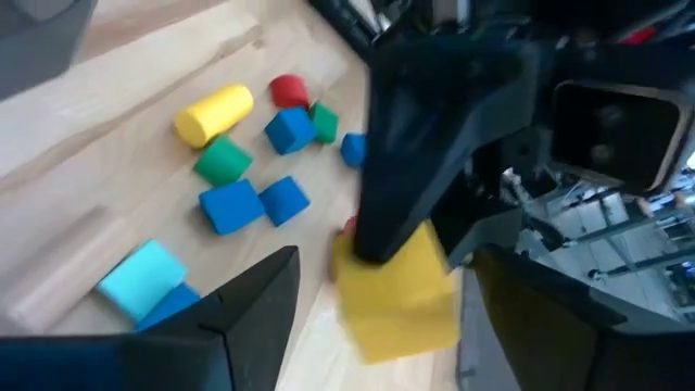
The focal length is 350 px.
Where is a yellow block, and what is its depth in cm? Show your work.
Pixel: (399, 308)
Edges: (340, 302), (451, 279)
Size in pixels = sqrt((451 - 340)^2 + (302 - 279)^2) = 113 px
Physical size ≈ 3.2 cm
Depth = focal length * physical size / size in pixels = 350 * 3.2 / 113 = 9.9 cm
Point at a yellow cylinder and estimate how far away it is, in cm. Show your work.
Pixel: (211, 115)
Edges: (180, 136), (248, 90)
Size in pixels = sqrt((248 - 180)^2 + (136 - 90)^2) = 82 px
Physical size ≈ 6.6 cm
Depth = focal length * physical size / size in pixels = 350 * 6.6 / 82 = 28.2 cm
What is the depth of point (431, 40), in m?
0.119
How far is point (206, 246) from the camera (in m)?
0.241
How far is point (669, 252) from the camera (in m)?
3.211
